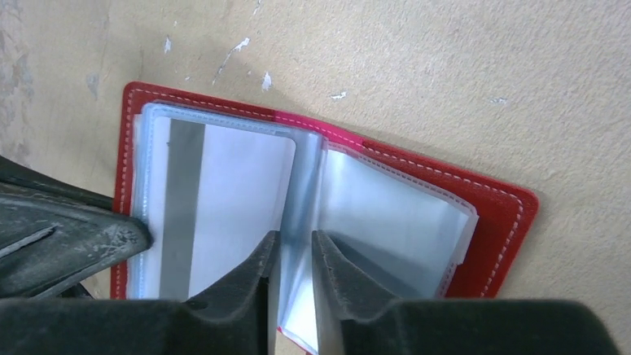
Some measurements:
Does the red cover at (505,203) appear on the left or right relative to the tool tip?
right
